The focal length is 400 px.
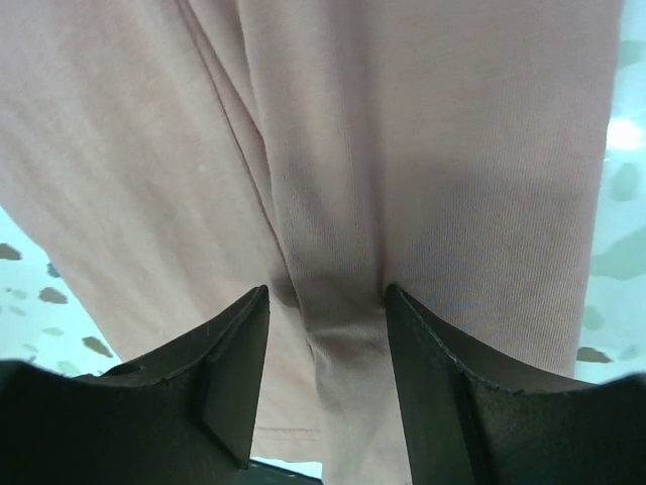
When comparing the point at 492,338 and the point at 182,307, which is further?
the point at 182,307

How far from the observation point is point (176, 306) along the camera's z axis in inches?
7.38

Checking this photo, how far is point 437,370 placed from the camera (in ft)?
0.265

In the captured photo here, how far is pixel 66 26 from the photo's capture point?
0.413 feet

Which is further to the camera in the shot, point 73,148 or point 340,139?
point 73,148

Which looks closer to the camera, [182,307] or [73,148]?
[73,148]

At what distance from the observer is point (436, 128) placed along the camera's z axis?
114mm

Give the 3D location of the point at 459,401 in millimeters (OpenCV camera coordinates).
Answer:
(22, 26, 67)

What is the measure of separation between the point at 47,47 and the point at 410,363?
0.154 metres

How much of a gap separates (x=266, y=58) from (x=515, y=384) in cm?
10.1

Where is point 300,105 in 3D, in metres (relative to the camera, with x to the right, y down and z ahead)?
(-0.009, -0.042, 0.117)

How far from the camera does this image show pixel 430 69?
0.106m

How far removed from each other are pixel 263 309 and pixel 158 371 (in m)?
0.063

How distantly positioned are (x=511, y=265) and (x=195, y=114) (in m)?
0.114

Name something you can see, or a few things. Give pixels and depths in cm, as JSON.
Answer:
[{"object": "cloth", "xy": [424, 152], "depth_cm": 11.8}]

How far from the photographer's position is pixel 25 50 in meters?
0.133

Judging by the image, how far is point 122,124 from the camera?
0.468 ft

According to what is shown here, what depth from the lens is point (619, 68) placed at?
94 mm
